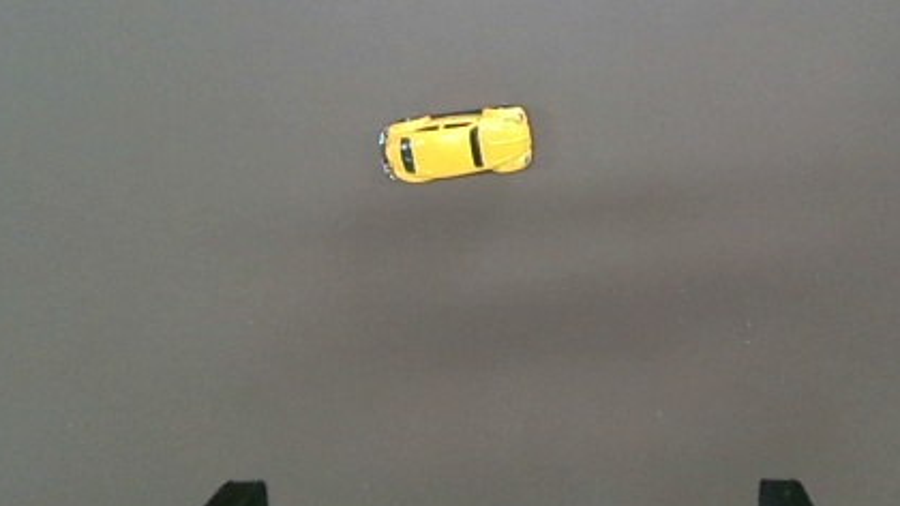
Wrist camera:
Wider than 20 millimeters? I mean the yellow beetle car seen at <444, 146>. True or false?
True.
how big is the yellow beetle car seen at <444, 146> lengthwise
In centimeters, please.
~10.7 centimeters.
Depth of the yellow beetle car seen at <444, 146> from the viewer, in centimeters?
~59.2 centimeters.
